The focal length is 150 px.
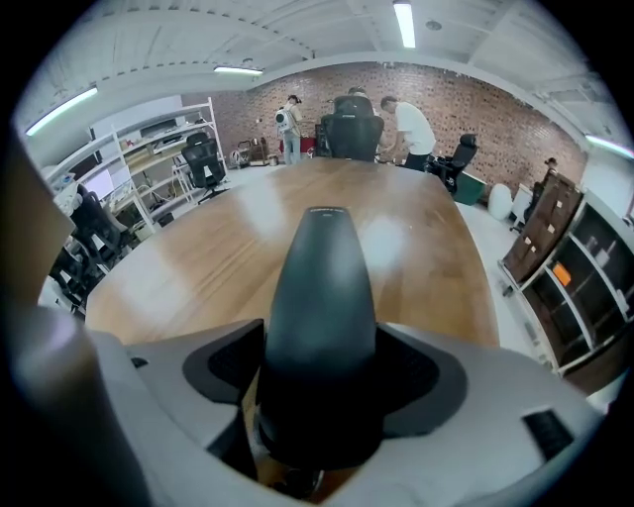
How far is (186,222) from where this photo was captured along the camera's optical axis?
0.246 m

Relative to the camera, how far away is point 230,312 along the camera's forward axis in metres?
0.118

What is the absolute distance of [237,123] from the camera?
3581 mm

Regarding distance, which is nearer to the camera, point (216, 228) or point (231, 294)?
point (231, 294)

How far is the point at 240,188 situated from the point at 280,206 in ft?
0.650

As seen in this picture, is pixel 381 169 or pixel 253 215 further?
pixel 381 169

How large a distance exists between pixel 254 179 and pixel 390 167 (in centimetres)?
51.5

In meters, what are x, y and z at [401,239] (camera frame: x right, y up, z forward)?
(0.116, 0.017, 0.189)

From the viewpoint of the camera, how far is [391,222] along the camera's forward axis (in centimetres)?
22.1

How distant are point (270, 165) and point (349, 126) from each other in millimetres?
3748

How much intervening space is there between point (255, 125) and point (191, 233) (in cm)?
517.4

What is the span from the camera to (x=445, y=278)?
13.8 cm

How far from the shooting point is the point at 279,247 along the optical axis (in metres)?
0.182

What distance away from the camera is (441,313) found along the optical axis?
0.111 metres

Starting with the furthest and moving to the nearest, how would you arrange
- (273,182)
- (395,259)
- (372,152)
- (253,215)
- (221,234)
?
(372,152) → (273,182) → (253,215) → (221,234) → (395,259)

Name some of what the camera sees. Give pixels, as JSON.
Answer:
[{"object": "telephone", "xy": [322, 296]}]

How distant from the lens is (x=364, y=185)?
0.346 meters

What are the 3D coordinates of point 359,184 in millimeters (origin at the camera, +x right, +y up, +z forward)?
(104, 169, 351)
